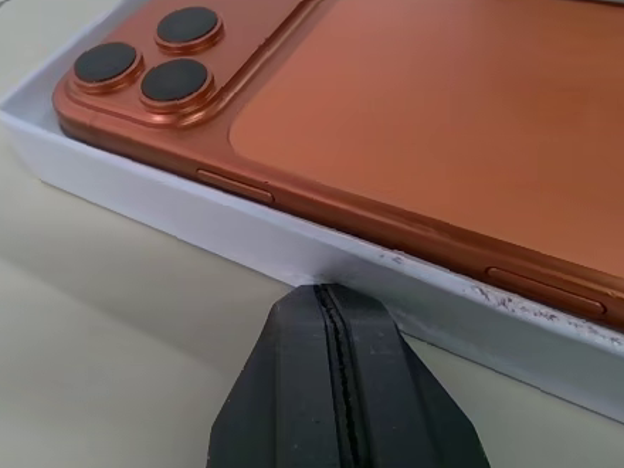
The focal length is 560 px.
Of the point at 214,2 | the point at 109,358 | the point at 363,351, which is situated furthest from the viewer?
the point at 214,2

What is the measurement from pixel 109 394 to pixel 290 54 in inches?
3.02

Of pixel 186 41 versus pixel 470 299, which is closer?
pixel 470 299

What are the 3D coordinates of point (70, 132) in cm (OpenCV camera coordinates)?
(-5.0, -2.1, 11.3)

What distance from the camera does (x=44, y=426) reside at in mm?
92

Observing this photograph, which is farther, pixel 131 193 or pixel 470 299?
pixel 131 193

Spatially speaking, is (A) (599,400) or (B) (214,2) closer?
(A) (599,400)

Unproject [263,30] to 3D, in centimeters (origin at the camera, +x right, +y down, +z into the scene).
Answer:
(-1.1, -4.4, 12.2)

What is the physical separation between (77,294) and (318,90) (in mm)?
63

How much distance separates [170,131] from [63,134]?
0.098 ft

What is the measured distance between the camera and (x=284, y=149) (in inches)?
3.88

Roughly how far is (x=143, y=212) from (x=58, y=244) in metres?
0.021

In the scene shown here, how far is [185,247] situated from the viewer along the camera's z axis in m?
0.117

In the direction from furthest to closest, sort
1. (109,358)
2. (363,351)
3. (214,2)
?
1. (214,2)
2. (109,358)
3. (363,351)

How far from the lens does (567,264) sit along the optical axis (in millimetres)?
80

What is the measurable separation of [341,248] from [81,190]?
68mm

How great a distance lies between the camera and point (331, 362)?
7.3cm

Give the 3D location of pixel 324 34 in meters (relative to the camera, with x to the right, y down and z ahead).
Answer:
(0.002, -0.043, 0.123)

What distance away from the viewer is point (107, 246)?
0.117m

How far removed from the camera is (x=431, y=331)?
3.66 inches

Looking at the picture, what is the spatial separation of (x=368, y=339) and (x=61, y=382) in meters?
0.058

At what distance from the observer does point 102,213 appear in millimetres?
123

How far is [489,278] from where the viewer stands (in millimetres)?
84
